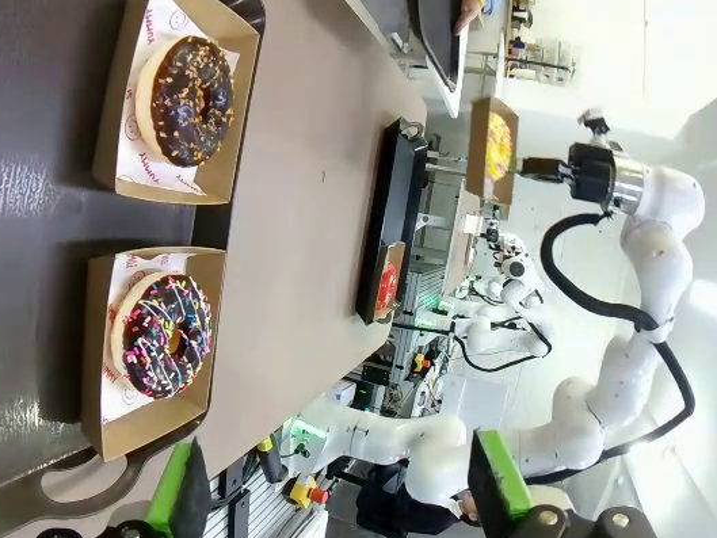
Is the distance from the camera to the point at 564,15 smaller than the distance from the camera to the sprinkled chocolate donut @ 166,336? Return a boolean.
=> false
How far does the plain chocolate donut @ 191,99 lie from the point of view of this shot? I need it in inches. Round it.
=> Estimated at 12 in.
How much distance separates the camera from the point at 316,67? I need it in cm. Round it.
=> The point at 316,67 sits about 55 cm away.
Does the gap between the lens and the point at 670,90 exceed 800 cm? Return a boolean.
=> false
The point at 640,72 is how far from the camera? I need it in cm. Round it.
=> Maybe 352 cm.
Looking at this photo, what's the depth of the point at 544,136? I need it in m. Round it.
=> I'd estimate 4.15 m.
